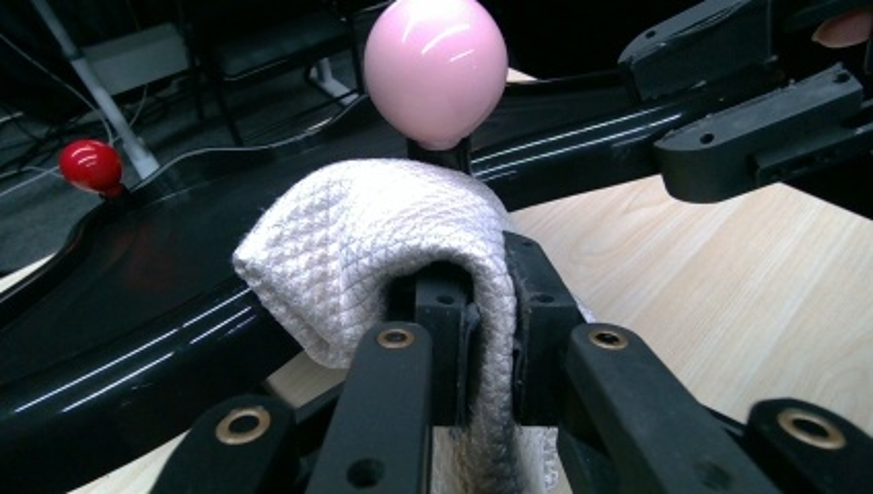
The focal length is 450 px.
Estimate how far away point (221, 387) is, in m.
0.101
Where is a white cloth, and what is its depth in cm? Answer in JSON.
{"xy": [377, 217], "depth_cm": 8.9}
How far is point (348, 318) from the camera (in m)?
0.093
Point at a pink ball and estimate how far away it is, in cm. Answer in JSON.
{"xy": [435, 56], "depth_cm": 8.8}
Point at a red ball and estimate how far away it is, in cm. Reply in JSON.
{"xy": [89, 157], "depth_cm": 27.4}
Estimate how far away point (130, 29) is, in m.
1.654
